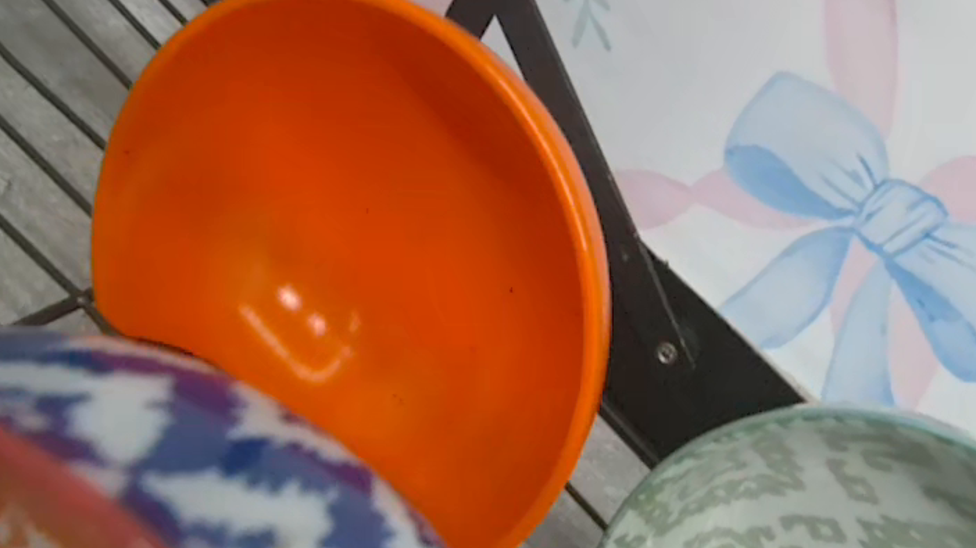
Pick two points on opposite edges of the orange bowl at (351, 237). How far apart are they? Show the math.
True size: about 10.6 cm
Edges: (140, 76), (599, 391)
Apparent size = sqrt((599 - 140)^2 + (391 - 76)^2) = 557 px
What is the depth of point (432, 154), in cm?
17.8
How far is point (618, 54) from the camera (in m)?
0.379
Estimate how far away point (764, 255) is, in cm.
38.6
